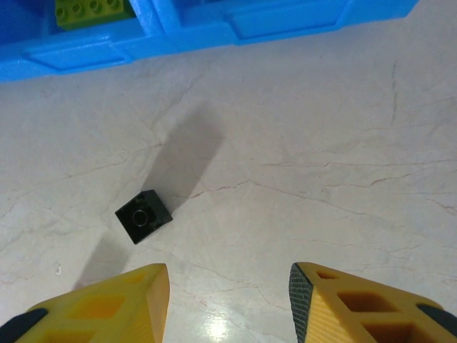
<question>Sweeping the green lego @ (75, 14) farther from the small black lego @ (145, 214): fingers go on which side of the green lego @ (75, 14), left or right, in the camera view?</question>
<answer>right</answer>
<question>Is the gripper's left side, from the camera's view, the side facing the green lego @ (75, 14)?</question>
<answer>yes</answer>
